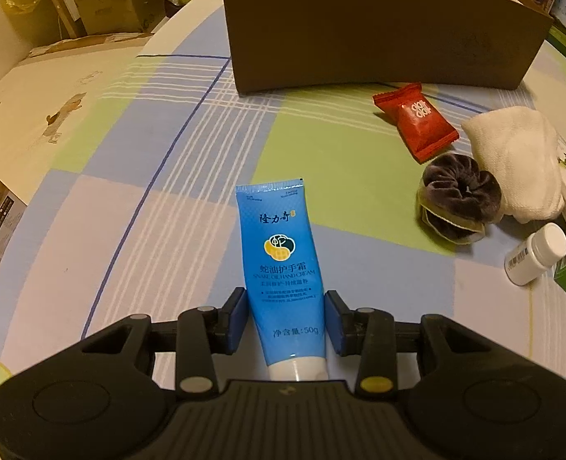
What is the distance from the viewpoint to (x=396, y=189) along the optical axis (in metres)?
0.209

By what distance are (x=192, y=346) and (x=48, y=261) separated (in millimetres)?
183

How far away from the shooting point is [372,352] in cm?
7.5

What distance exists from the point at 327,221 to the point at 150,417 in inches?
6.49

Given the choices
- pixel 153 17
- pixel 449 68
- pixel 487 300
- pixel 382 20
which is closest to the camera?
pixel 487 300

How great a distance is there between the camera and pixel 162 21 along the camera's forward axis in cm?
95.3

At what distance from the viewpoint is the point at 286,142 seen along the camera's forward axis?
0.229 m

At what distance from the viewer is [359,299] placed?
0.567ft

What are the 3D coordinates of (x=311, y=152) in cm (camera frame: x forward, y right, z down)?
(22.5, 2.1, -5.8)

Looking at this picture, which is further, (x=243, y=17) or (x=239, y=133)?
(x=239, y=133)

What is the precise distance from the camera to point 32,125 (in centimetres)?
66.5

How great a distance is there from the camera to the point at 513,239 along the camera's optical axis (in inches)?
7.44

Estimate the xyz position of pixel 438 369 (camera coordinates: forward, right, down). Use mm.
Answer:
(61, 37, 33)

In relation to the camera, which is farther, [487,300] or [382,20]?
[382,20]

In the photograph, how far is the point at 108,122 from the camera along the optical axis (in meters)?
0.246

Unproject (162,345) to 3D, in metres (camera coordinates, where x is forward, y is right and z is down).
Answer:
(0.095, -0.041, 0.040)

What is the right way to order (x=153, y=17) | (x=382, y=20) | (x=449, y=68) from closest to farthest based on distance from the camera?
(x=382, y=20) → (x=449, y=68) → (x=153, y=17)

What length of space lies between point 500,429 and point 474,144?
7.84 inches

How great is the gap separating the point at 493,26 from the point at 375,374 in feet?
1.039

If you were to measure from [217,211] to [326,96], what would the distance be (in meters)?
0.145

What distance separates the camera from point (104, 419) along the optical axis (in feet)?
0.145

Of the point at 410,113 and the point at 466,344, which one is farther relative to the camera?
the point at 410,113

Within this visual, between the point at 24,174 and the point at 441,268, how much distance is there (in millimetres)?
884
